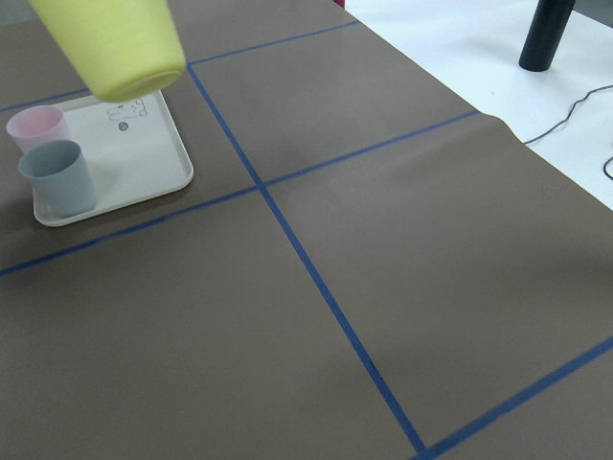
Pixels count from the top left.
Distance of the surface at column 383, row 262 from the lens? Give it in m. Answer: 0.543 m
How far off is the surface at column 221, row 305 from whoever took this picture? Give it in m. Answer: 0.510 m
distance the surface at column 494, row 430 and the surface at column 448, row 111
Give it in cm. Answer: 52.1 cm
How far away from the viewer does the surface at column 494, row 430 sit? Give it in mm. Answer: 408 mm
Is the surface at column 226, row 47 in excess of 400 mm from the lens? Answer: yes
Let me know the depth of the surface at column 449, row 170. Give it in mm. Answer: 653 mm
